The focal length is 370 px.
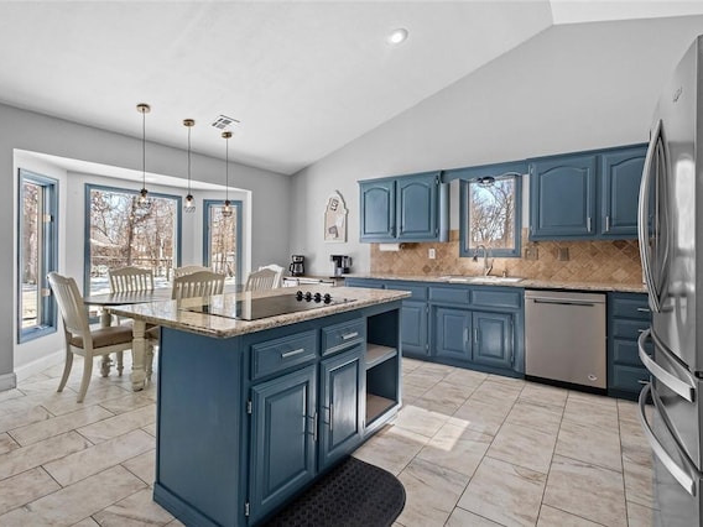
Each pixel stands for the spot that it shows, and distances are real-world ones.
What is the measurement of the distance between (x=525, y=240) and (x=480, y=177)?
0.86 meters

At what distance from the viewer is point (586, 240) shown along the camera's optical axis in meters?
3.40

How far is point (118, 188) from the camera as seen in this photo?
4783 mm

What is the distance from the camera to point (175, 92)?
3516 millimetres

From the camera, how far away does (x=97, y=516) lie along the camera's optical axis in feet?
5.71

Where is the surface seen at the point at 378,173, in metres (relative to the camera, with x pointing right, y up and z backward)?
(0.38, 1.25, -5.15)

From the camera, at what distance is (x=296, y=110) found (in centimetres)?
433

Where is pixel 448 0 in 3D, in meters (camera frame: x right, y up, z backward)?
(0.85, 2.29, -3.20)

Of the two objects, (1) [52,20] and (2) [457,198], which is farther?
(2) [457,198]

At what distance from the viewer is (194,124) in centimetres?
413

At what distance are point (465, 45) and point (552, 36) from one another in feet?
2.96

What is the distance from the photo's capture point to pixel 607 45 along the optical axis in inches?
137

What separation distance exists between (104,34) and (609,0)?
4103 millimetres

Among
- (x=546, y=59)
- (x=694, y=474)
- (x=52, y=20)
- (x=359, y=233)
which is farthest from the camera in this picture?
(x=359, y=233)

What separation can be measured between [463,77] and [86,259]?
4997 mm

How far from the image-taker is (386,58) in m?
3.75

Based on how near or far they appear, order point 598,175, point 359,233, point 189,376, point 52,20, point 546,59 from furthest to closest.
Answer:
point 359,233, point 546,59, point 598,175, point 52,20, point 189,376

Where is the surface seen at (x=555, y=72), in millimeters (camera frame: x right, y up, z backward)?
(2120, 1984, -3774)

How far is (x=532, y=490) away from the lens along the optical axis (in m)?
1.88

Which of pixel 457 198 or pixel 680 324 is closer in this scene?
pixel 680 324

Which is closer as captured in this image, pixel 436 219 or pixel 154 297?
pixel 154 297

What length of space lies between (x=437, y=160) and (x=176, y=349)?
12.5ft

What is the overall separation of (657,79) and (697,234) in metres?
3.32
